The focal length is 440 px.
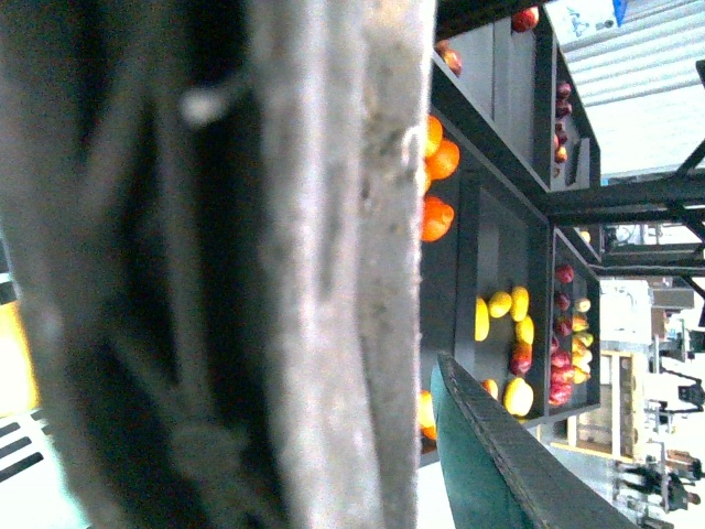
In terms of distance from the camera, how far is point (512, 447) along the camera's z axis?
0.228ft

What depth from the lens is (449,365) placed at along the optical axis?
9.2 centimetres

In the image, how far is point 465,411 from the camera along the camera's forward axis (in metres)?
0.079

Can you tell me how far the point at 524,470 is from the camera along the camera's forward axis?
0.065 m

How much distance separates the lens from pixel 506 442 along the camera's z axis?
7.1 cm
